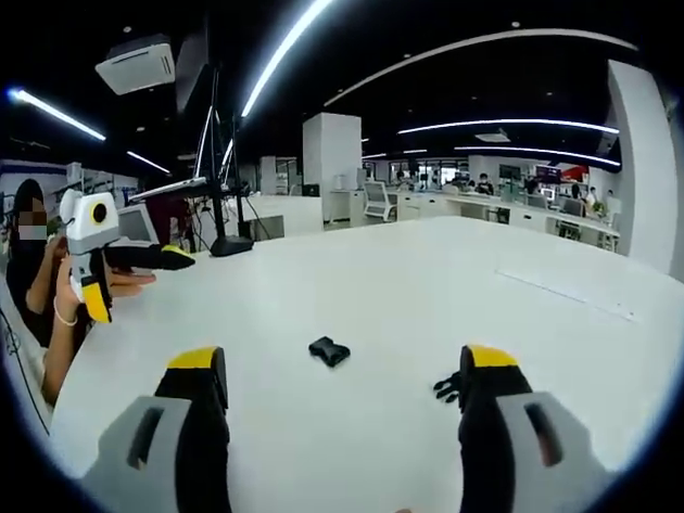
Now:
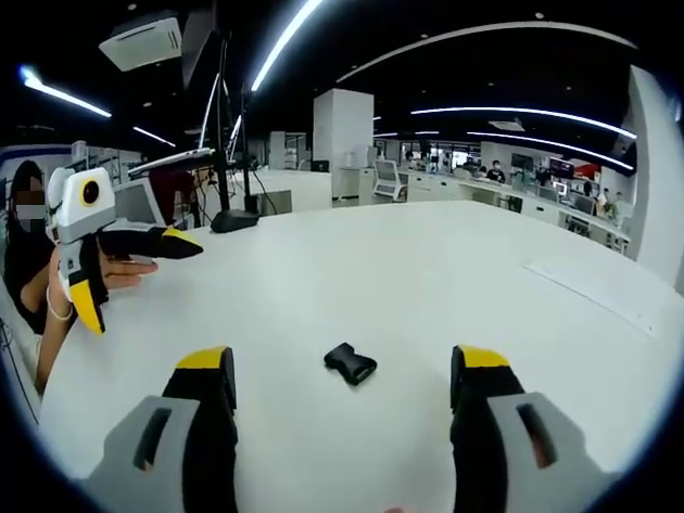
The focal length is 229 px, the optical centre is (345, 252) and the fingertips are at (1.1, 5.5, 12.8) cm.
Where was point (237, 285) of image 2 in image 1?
[235, 300]
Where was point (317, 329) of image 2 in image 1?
[307, 332]
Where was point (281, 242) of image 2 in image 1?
[276, 263]
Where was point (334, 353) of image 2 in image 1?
[316, 344]
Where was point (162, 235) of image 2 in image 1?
[161, 250]
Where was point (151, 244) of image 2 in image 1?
[151, 259]
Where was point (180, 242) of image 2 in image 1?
[177, 256]
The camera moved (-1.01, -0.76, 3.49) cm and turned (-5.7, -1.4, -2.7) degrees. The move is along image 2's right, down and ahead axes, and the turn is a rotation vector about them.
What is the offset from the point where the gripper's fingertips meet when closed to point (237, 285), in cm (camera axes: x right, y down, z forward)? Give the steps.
Same point in image 1: (235, 300)
Lens distortion: too large to triangulate
Depth by eye ≈ 23.3 cm
Right of the camera ≈ -12.0 cm
Down from the camera ≈ 3.7 cm
From the fingertips = (right, down, depth) − fingertips = (-12.0, 3.7, 23.3) − (1.1, 5.5, 12.8) = (-13.1, -1.8, 10.5) cm
Between the fingers? no
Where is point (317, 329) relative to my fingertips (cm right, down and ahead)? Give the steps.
Same point in image 1: (307, 332)
Lens distortion: too large to triangulate
Depth by eye ≈ 17.6 cm
Right of the camera ≈ -2.2 cm
Down from the camera ≈ 6.2 cm
From the fingertips = (right, down, depth) − fingertips = (-2.2, 6.2, 17.6) − (1.1, 5.5, 12.8) = (-3.3, 0.7, 4.8) cm
Between the fingers? no
